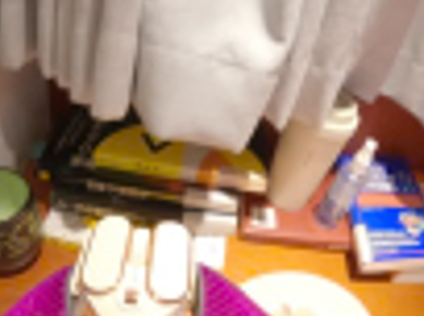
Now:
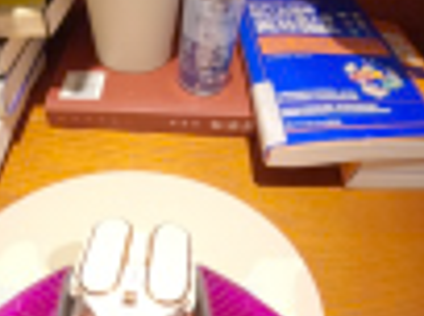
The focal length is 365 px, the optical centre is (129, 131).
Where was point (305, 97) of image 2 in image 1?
[381, 235]
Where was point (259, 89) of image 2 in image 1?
[359, 229]
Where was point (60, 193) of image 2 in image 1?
[257, 284]
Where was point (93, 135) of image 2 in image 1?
[266, 248]
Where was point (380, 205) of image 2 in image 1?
[406, 292]
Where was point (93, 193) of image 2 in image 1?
[275, 284]
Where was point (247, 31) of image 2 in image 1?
hidden
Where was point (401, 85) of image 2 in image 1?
out of view
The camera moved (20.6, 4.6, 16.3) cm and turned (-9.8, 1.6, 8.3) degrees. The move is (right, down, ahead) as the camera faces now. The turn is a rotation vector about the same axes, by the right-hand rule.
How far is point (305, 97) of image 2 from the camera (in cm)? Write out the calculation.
Same point in image 1: (381, 235)
Lens distortion: too large to triangulate
Estimated depth ≈ 23.8 cm
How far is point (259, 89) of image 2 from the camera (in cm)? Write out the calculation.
Same point in image 1: (359, 229)
Lens distortion: too large to triangulate
Estimated depth ≈ 25.5 cm
